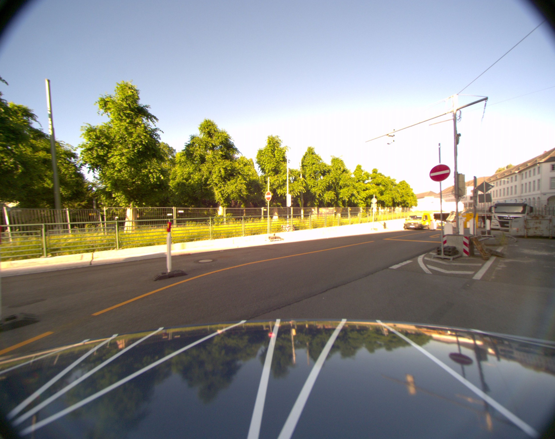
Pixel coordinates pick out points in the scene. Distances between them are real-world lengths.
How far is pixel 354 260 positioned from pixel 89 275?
930 cm

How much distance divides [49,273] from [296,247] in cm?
996

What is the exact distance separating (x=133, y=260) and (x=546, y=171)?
7754 centimetres

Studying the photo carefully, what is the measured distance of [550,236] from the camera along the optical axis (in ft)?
40.8

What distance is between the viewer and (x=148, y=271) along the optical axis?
22.0 feet

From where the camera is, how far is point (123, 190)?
12.8m

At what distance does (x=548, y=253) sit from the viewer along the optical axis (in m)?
8.27

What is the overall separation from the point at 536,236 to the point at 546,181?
5523cm

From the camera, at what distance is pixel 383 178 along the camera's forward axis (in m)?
40.2

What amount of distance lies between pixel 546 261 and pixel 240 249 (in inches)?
484

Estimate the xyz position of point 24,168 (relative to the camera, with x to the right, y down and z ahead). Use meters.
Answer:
(-14.28, -2.99, 10.96)

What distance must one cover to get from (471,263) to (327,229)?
10272mm

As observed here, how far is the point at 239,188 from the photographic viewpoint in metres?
16.6

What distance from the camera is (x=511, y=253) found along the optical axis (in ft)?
27.9

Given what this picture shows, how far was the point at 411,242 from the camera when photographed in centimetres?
1265

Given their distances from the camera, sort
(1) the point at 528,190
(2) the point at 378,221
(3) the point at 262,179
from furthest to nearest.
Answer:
1. (1) the point at 528,190
2. (2) the point at 378,221
3. (3) the point at 262,179

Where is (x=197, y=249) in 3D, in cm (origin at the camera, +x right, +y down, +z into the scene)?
(-419, 143, 1009)

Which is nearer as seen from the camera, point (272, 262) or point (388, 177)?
point (272, 262)

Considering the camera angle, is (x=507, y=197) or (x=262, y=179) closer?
(x=262, y=179)

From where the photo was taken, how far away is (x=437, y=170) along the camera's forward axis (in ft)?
22.2

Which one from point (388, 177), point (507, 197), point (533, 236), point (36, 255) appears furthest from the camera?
point (507, 197)

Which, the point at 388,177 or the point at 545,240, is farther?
the point at 388,177

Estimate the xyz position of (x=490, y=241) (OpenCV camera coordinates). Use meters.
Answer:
(12.50, 1.18, 11.50)
